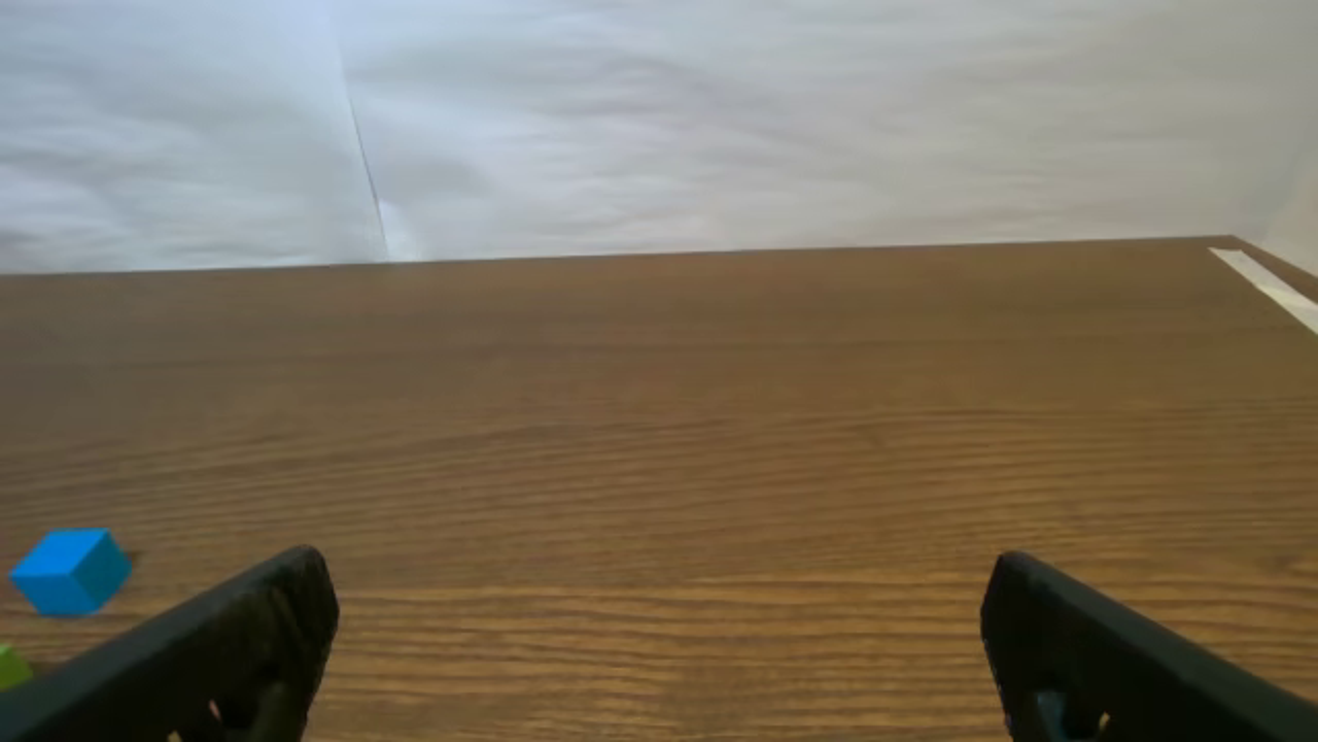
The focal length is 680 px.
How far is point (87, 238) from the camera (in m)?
0.630
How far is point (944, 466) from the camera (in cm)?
37.8
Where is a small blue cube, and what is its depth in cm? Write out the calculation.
Location: (71, 574)
Endpoints: (42, 540), (103, 601)
Size in the image = sqrt((103 - 42)**2 + (601 - 540)**2) = 86 px
Physical size ~ 3.9 cm
Depth = focal length * physical size / size in the image = 680 * 3.9 / 86 = 30.8 cm
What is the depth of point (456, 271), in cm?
63.0
